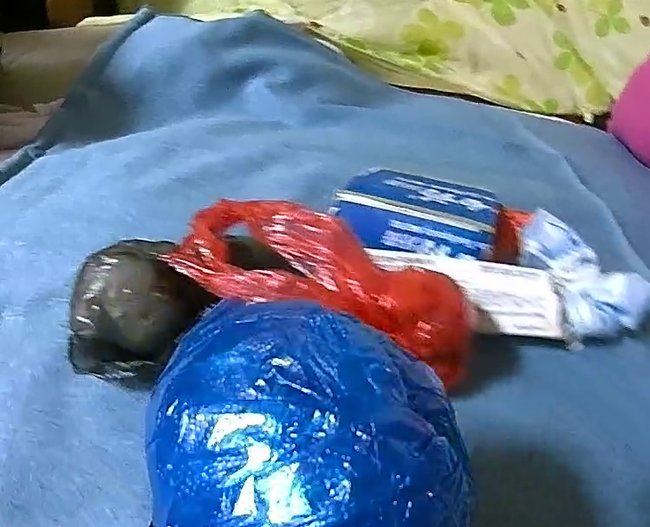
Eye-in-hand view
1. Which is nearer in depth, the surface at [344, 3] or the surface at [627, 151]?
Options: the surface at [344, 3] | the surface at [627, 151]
the surface at [627, 151]
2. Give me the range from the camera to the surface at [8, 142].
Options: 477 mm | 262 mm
477 mm
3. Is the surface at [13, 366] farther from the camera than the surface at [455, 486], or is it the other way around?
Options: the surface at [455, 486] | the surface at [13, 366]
the surface at [13, 366]
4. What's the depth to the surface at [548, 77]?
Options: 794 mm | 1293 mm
794 mm
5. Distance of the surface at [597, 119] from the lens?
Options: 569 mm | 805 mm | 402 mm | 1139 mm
805 mm
